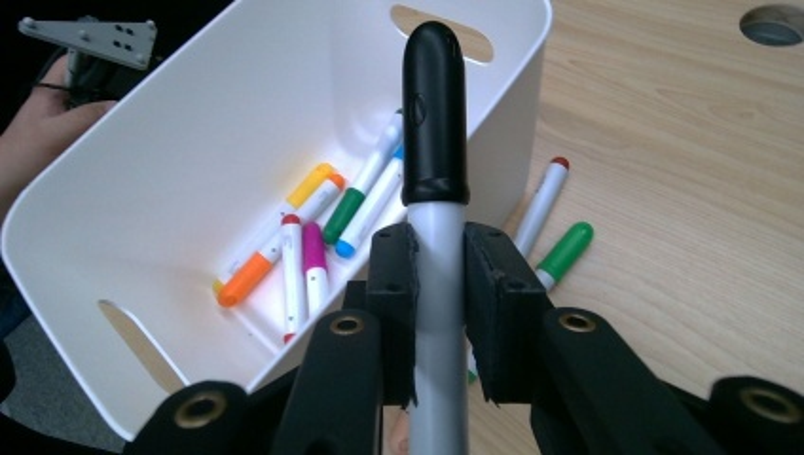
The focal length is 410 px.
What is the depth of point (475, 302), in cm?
8.9
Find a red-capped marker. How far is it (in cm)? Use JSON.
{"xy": [541, 203], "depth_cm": 29.0}
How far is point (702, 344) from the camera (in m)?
0.24
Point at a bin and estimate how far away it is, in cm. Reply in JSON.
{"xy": [190, 143], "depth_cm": 26.8}
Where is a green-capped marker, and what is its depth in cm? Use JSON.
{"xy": [567, 251], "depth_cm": 27.0}
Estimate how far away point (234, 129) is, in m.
0.29
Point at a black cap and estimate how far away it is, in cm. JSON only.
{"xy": [435, 114], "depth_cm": 10.4}
